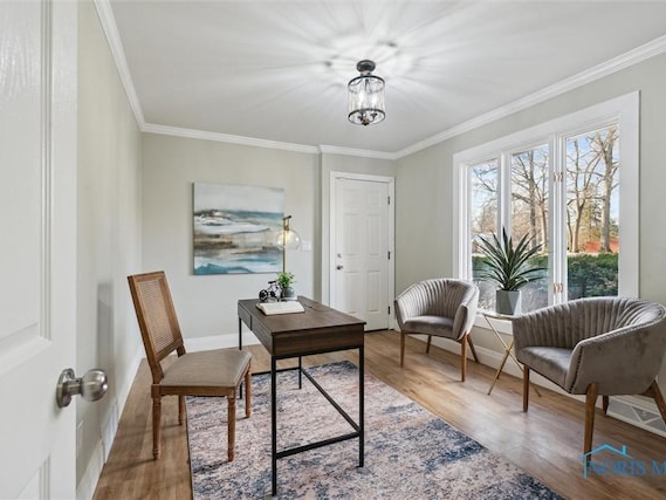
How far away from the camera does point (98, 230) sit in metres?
1.87

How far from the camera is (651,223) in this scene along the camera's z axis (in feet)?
7.51

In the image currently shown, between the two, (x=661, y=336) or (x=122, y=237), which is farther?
(x=122, y=237)

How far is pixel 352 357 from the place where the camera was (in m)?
3.68

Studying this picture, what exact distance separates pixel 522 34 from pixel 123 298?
3259 mm

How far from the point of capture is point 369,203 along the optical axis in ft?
15.5

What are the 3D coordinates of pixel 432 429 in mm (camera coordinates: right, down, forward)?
(647, 1163, 2249)

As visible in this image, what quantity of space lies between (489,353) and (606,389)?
4.92 ft

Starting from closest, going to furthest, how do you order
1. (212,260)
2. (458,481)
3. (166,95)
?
(458,481) < (166,95) < (212,260)

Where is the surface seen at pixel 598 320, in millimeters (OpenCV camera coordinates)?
(1805, 477, 2354)

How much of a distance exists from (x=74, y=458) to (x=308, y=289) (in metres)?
3.71

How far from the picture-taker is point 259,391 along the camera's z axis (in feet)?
9.29

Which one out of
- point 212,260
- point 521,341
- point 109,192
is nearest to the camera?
point 109,192

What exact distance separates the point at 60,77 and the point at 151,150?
3.47 meters

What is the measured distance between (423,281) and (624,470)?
7.44 feet

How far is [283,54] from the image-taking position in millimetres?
2312

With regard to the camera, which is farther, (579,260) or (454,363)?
(454,363)

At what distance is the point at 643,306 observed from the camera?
2.15 meters

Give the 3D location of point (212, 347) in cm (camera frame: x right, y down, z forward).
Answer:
(-137, 111, 395)

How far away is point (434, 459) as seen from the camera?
194cm

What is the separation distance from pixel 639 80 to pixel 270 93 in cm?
266

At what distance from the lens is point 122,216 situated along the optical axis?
255cm

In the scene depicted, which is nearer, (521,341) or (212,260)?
(521,341)
